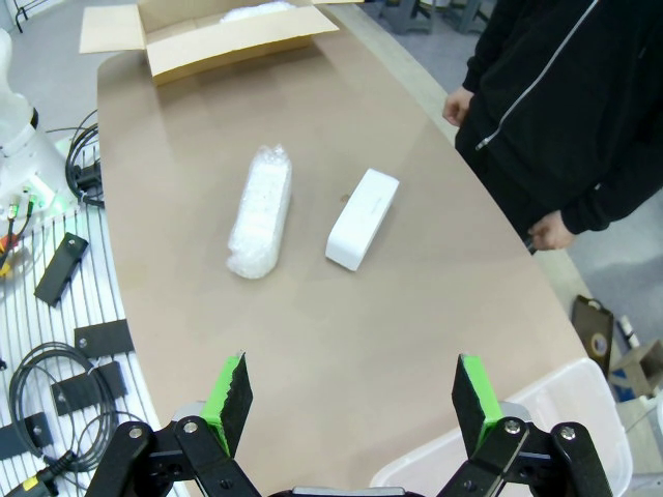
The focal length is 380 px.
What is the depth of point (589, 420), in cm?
38.8
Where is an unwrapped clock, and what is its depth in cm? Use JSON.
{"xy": [364, 218], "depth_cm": 47.1}
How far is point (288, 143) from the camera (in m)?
0.607
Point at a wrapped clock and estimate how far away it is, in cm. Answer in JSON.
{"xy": [261, 212], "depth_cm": 45.4}
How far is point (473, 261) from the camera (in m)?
0.542
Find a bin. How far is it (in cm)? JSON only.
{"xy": [565, 399], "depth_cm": 42.0}
